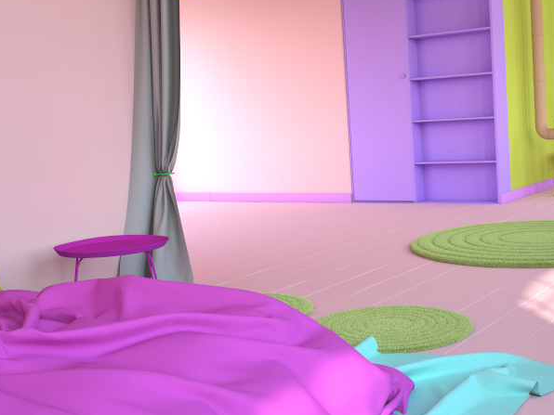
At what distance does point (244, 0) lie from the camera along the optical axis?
1033cm

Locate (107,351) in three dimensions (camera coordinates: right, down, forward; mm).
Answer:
(-523, 445, 2600)

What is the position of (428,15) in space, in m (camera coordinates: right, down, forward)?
(1.71, -2.16, 9.12)

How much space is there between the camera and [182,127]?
11228mm

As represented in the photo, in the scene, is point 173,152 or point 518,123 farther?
point 518,123

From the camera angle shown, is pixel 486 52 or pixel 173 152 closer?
pixel 173 152

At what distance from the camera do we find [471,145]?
9.01 metres

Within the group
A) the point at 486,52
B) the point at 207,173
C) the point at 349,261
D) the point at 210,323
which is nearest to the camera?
the point at 210,323

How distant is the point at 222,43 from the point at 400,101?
2.71 meters

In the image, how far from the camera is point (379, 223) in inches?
308

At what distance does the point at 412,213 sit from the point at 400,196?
1003 millimetres

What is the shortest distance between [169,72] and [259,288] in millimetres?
1452

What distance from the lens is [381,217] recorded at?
26.9 feet

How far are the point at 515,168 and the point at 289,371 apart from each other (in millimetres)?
6937

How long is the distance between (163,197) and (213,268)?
1.01 metres

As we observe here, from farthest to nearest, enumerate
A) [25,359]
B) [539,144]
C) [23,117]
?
[539,144] > [23,117] > [25,359]

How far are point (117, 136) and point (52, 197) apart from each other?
601 mm

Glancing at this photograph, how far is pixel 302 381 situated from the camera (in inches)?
105

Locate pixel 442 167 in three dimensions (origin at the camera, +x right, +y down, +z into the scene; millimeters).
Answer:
(1881, -453, 9253)

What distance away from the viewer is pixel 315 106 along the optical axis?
32.5 feet

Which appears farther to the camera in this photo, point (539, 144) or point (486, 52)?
point (539, 144)

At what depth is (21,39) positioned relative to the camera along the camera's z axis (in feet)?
14.7

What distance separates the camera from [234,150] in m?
10.7
